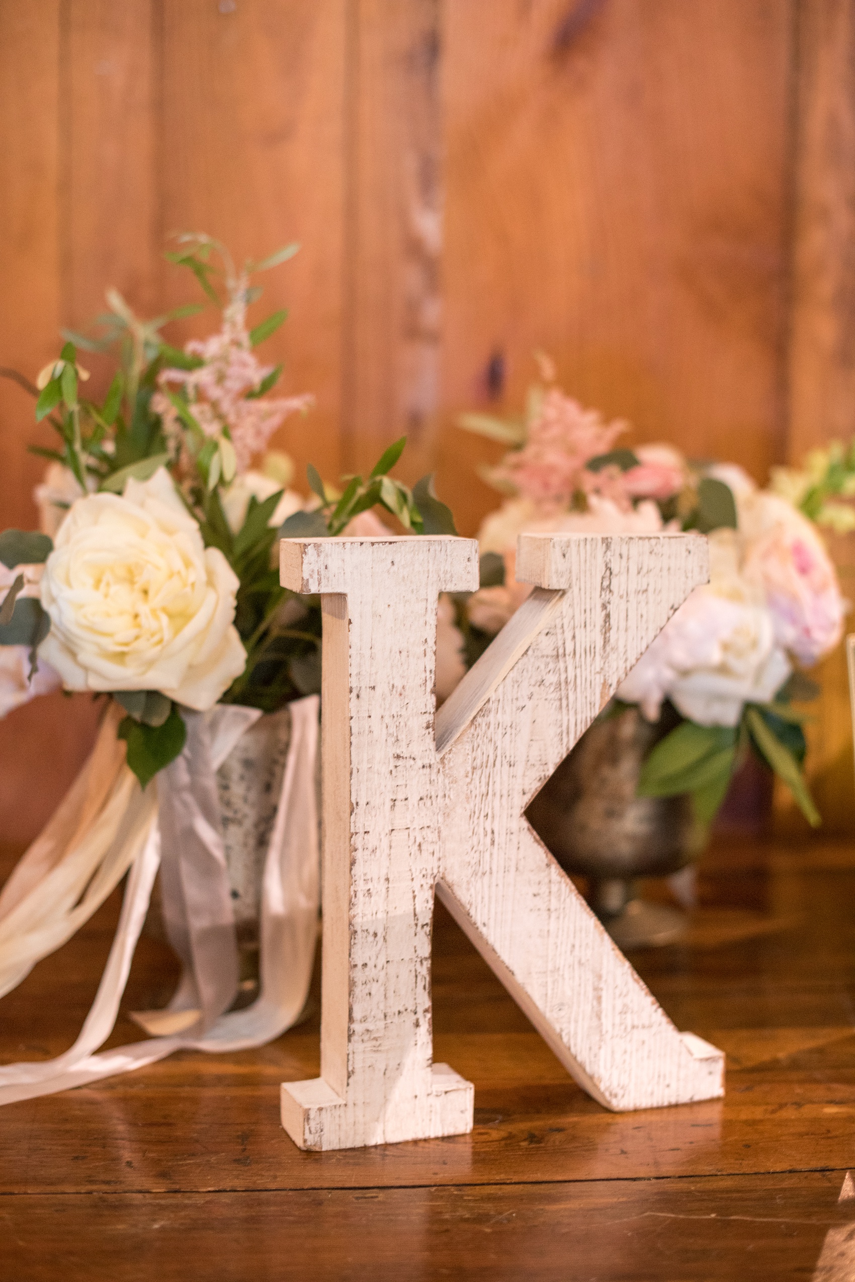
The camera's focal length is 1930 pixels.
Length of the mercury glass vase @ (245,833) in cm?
Roughly 14.5 centimeters

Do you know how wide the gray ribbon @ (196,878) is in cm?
Roughly 3.1 centimeters

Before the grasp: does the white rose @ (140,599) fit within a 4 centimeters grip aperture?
No

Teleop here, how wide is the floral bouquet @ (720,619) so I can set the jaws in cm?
Roughly 27.1 centimeters

